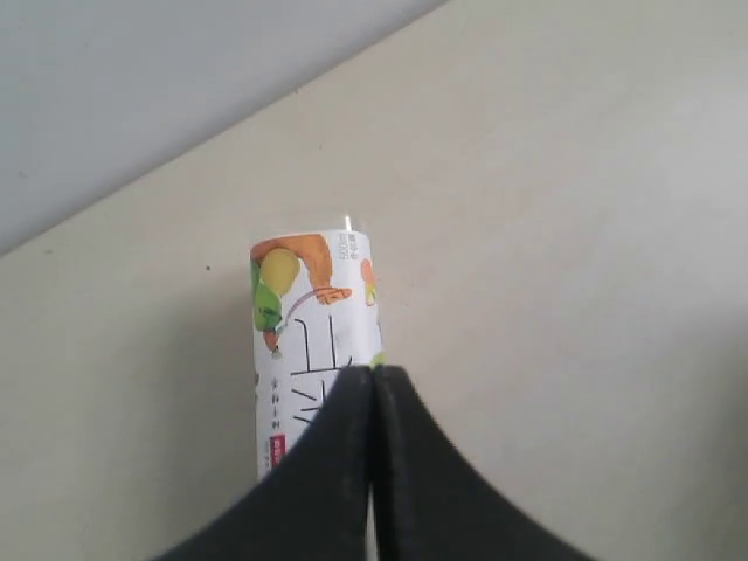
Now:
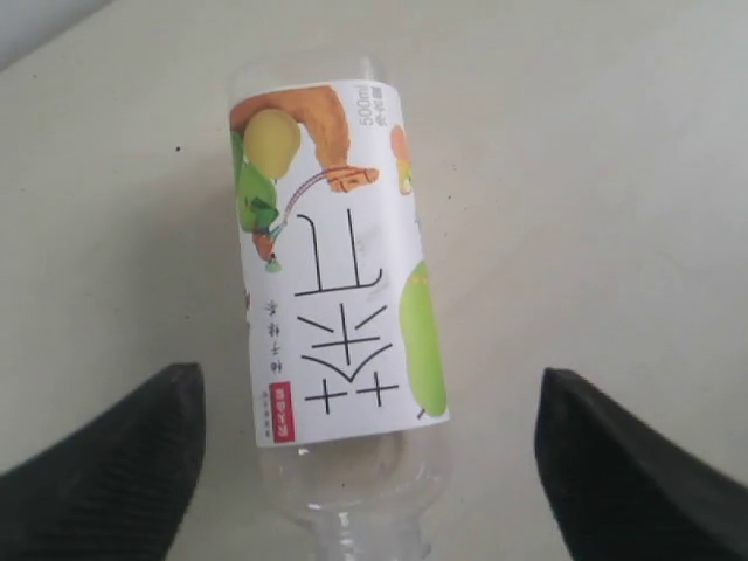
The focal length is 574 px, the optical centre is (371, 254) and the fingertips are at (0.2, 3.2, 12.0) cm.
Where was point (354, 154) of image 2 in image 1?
[335, 279]
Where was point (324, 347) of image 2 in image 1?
[309, 411]
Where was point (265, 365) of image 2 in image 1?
[268, 423]
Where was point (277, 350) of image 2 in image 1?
[277, 412]
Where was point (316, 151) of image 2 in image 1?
[309, 276]
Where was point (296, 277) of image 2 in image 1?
[292, 362]
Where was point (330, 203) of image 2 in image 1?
[317, 312]
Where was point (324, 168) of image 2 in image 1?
[314, 288]
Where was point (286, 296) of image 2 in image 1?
[285, 375]
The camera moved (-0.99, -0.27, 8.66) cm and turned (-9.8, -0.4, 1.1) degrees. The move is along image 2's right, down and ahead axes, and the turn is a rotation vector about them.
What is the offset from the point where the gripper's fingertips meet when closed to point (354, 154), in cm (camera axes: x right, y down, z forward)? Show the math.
In image 1: (335, 279)
Lens distortion: small
Without the rotation = (335, 279) rotated by (9.8, 0.4, -1.1) degrees = (338, 181)
Shift in y = 181 - 154 = 27 px
Pixels from centre = 181 - 254 = -73 px
Depth = (focal length * move down - pixels from centre * move ahead) / shift = (574 * (-0.27) - (-73) * 8.66) / 27 = (-154.98 - (-632.18)) / 27 = 477.2 / 27 = 17.7 cm
Right of the camera = (x - centre x) * depth / focal length = (354 - 371) * 17.7 / 574 = -0.5 cm
Down from the camera = (y - centre y) * depth / focal length = (154 - 254) * 17.7 / 574 = -3.1 cm
From the fingertips = (right, down, depth) - fingertips = (-0.5, -3.1, 17.7) - (0.2, 3.2, 12.0) = (-0.7, -6.3, 5.7) cm
Would the fingertips close on that exact spot? no
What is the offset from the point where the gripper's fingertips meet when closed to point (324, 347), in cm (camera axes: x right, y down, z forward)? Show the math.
In image 1: (309, 411)
Lens distortion: small
Without the rotation = (309, 411) rotated by (9.8, 0.4, -1.1) degrees = (317, 310)
Shift in y = 310 - 347 = -37 px
Pixels from centre = 310 - 254 = 56 px
Depth = (focal length * move down - pixels from centre * move ahead) / shift = (574 * (-0.27) - 56 * 8.66) / (-37) = (-154.98 - 484.96) / (-37) = -639.94 / (-37) = 17.3 cm
Right of the camera = (x - centre x) * depth / focal length = (324 - 371) * 17.3 / 574 = -1.4 cm
Down from the camera = (y - centre y) * depth / focal length = (347 - 254) * 17.3 / 574 = 2.8 cm
From the fingertips = (right, down, depth) - fingertips = (-1.4, 2.8, 17.3) - (0.2, 3.2, 12.0) = (-1.6, -0.4, 5.3) cm
Would the fingertips close on that exact spot? no
